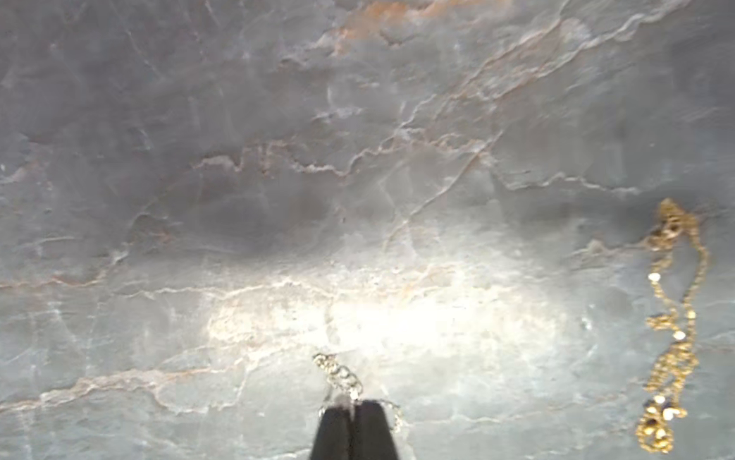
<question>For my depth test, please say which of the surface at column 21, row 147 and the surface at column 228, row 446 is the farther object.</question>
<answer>Comparing how far the surface at column 21, row 147 and the surface at column 228, row 446 are from the camera, the farther is the surface at column 228, row 446.</answer>
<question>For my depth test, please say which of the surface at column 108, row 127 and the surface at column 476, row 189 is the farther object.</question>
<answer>Comparing how far the surface at column 108, row 127 and the surface at column 476, row 189 are from the camera, the farther is the surface at column 476, row 189.</answer>
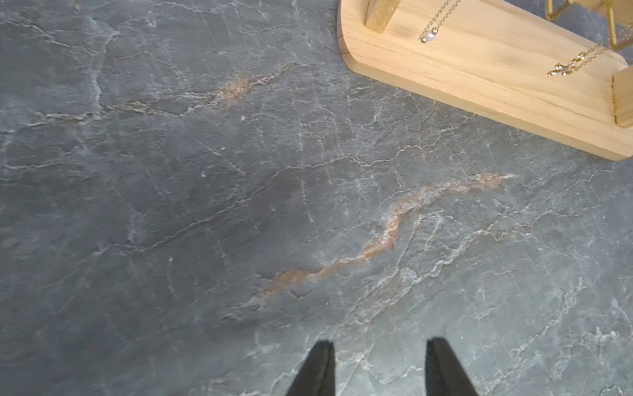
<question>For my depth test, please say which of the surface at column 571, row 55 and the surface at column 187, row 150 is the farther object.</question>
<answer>Comparing how far the surface at column 571, row 55 and the surface at column 187, row 150 are from the camera, the farther is the surface at column 571, row 55.</answer>
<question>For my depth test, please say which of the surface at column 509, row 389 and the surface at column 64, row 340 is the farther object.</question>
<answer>Comparing how far the surface at column 509, row 389 and the surface at column 64, row 340 are from the camera, the farther is the surface at column 509, row 389.</answer>
